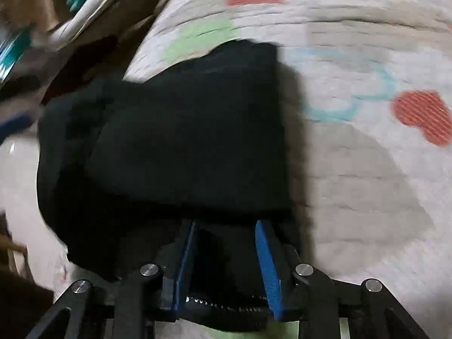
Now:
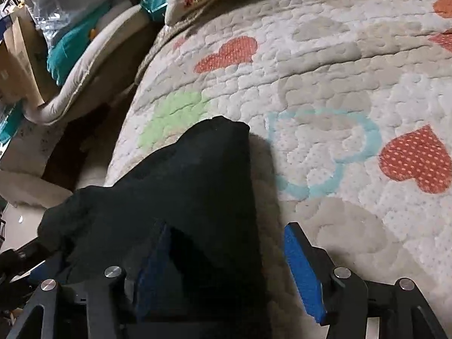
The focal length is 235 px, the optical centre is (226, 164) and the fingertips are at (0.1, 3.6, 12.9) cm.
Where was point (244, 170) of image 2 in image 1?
[270, 85]
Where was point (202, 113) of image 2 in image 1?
[229, 38]
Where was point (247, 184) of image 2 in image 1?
[272, 96]
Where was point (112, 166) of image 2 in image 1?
[129, 77]
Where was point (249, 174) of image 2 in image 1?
[273, 89]
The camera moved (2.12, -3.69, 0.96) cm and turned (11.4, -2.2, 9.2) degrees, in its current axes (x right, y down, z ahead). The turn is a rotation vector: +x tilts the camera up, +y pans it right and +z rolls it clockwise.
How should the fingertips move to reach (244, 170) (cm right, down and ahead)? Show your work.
Match in image 1: (270, 85)
Lens distortion: too large to triangulate
Estimated depth ≈ 18.0 cm
Right of the camera = (x - centre x) · depth / focal length = (244 - 226) · 18.0 / 235 = 1.4 cm
Down from the camera = (y - centre y) · depth / focal length = (170 - 164) · 18.0 / 235 = 0.5 cm
Offset = (right, down, depth) - fingertips = (1.4, 0.5, 18.0) - (0.1, 3.6, 12.9) = (1.3, -3.1, 5.1) cm
Between the fingers? no
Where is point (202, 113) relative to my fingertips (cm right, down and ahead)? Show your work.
Match in image 1: (229, 38)
Lens distortion: large, but it mostly cancels out here
With the camera's turn undone = (229, 38) rotated by (-11.4, 2.2, -9.2) degrees = (222, 93)
Shift in x = 222 - 202 = 20 px
Pixels from centre = 222 - 226 = -4 px
Depth = (focal length · move right - pixels from centre · move ahead) / shift = (235 · 2.12 - (-4) · 0.96) / 20 = (498.2 - (-3.84)) / 20 = 502.04 / 20 = 25.1 cm
Right of the camera = (x - centre x) · depth / focal length = (202 - 226) · 25.1 / 235 = -2.6 cm
Down from the camera = (y - centre y) · depth / focal length = (113 - 164) · 25.1 / 235 = -5.4 cm
Offset = (right, down, depth) - fingertips = (-2.6, -5.4, 25.1) - (0.1, 3.6, 12.9) = (-2.7, -9.0, 12.2) cm
Between the fingers? no
